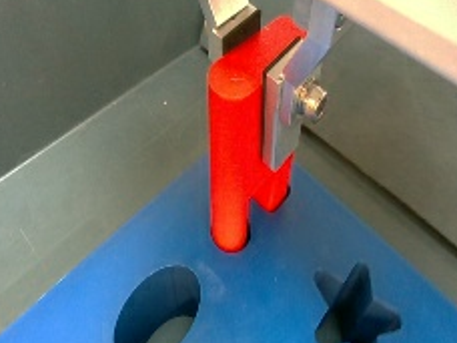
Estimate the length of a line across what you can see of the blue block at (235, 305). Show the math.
Actual size ≈ 21.1 cm
Opposite edges: (35, 305), (451, 305)
Size in the image = 451 − 35 = 416 px
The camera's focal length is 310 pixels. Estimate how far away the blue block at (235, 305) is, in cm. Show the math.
Distance = focal length × actual size / size in the image = 310 × 21.1 / 416 = 15.7 cm
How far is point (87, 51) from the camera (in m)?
0.267
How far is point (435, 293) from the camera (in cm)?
16.6
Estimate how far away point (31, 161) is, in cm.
25.7
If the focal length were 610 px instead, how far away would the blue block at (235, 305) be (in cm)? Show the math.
Distance = focal length × actual size / size in the image = 610 × 21.1 / 416 = 30.9 cm
